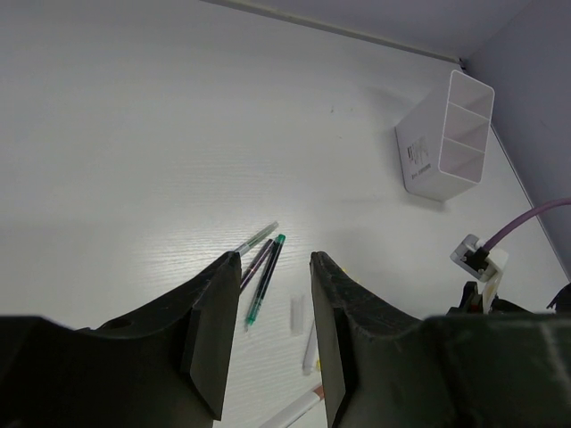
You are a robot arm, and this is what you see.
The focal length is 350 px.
Input: From the viewpoint of this shot, is the spot at 4,134 under 600 mm away? Reply YES or NO.
Output: YES.
Input: Estimate the camera's range to the spot at 329,395.
Output: Approximately 88 mm.
Input: Give the depth of the spot at 2,261 relative to the camera.
Output: Approximately 297 mm.
Input: Quick one: the spot at 47,49 nearer the lens than the spot at 211,332? Reply YES or NO.
Output: NO.
Input: What's the distance from my viewpoint to the spot at 241,98?
Output: Approximately 494 mm.
